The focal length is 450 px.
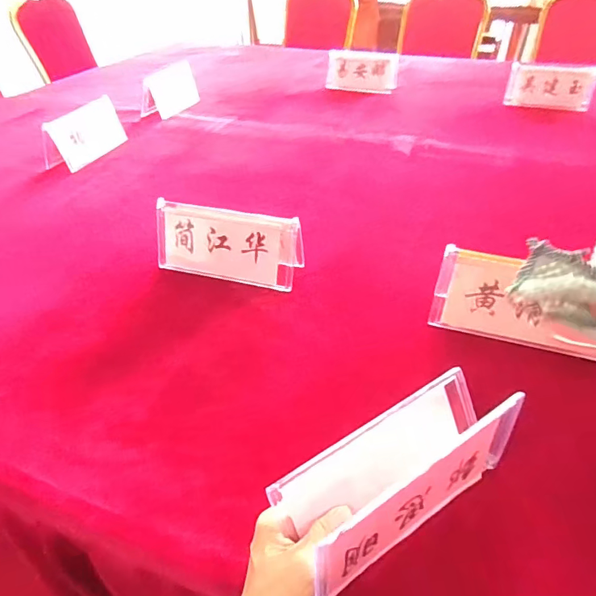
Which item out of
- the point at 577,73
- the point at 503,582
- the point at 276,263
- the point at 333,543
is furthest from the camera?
the point at 577,73

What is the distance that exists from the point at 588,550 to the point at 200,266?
559mm

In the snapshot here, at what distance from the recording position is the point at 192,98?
144.2 centimetres

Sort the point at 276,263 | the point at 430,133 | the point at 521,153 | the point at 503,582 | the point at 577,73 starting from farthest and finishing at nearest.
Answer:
the point at 577,73 > the point at 430,133 > the point at 521,153 > the point at 276,263 > the point at 503,582

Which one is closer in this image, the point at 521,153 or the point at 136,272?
the point at 136,272

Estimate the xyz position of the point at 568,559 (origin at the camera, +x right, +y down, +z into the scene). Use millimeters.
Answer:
(228, 222, 376)

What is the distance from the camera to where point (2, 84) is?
2.062 metres

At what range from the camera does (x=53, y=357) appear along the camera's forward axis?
557 millimetres

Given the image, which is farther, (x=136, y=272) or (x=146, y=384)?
(x=136, y=272)

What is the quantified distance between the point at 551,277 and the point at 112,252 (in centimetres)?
63.2

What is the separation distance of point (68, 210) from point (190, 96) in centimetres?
72.7

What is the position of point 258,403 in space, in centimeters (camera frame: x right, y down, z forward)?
(-4.5, 11.8, 49.2)

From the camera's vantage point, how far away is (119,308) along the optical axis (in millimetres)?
625

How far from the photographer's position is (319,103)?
136.8 centimetres

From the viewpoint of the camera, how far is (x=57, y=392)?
1.656 feet

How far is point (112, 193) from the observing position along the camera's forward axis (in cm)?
90.0

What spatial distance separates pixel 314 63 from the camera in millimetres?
1964

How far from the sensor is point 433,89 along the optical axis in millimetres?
1516

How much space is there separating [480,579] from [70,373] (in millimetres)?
477

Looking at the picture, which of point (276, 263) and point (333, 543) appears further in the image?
point (276, 263)

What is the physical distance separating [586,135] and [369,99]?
584 mm

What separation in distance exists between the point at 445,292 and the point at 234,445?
0.327 metres

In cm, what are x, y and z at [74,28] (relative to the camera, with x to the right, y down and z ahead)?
(-115.7, -137.9, 238.1)
